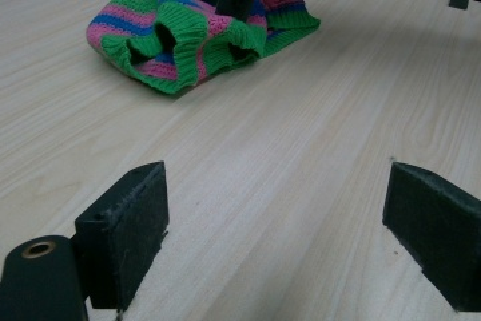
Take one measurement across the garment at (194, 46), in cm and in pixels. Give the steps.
Real span ≈ 16.5 cm
Edges: (91, 46), (285, 46)
Span in pixels = 285 − 91 = 194 px
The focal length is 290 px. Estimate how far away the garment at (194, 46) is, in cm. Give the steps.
Distance = focal length × real span / span in pixels = 290 × 16.5 / 194 = 24.7 cm
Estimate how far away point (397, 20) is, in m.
0.320
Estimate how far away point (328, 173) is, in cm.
18.2
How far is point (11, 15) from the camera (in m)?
0.291
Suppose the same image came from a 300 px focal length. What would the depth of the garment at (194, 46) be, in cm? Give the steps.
Distance = focal length × real span / span in pixels = 300 × 16.5 / 194 = 25.5 cm
